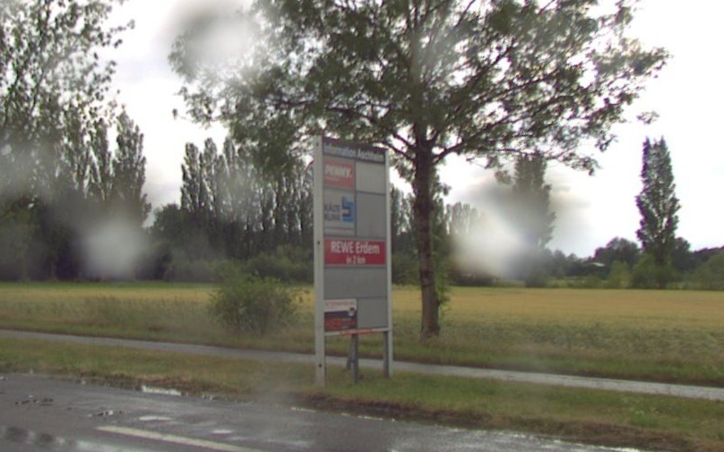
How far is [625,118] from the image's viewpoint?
58.6ft

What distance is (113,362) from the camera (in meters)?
15.2

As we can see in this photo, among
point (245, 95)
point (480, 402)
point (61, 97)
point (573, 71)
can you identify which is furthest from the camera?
point (61, 97)

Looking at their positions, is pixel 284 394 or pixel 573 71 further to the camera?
pixel 573 71

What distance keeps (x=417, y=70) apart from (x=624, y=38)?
13.7ft

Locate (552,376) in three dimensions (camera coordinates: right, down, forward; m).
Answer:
(2.96, 2.35, 15.17)

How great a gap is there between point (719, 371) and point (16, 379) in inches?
423

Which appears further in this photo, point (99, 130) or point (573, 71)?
point (99, 130)

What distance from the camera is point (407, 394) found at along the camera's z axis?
35.8 ft

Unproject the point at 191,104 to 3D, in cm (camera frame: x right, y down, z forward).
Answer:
(-333, -233, 1726)

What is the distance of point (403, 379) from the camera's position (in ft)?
42.8

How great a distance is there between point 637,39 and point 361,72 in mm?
4965

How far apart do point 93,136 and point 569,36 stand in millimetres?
14813

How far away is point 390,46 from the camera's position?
16456 millimetres

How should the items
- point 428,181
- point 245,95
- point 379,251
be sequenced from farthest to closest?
point 428,181, point 245,95, point 379,251

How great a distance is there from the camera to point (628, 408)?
11019 millimetres

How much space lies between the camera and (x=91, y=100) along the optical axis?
31404 millimetres

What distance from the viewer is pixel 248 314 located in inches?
837

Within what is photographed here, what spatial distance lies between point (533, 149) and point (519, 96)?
130 centimetres

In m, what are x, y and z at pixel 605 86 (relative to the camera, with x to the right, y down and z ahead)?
(4.32, -2.48, 17.54)

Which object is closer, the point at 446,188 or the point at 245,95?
the point at 245,95

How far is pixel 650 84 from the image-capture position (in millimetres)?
16551

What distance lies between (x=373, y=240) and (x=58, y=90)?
1597 cm
